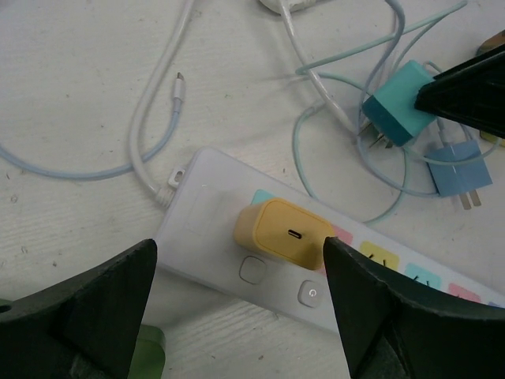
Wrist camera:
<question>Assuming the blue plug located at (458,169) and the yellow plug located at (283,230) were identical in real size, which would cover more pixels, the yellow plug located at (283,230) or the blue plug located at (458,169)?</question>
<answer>the yellow plug</answer>
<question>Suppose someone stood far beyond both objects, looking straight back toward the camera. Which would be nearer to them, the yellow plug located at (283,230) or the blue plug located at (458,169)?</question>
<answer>the blue plug</answer>
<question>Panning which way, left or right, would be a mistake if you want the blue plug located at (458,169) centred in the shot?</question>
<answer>left</answer>
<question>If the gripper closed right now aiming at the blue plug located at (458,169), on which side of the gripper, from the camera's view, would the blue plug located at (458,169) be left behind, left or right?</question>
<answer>right</answer>
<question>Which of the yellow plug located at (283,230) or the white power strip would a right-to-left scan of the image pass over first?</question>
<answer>the yellow plug</answer>
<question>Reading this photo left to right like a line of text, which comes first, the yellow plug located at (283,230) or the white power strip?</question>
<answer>the white power strip</answer>
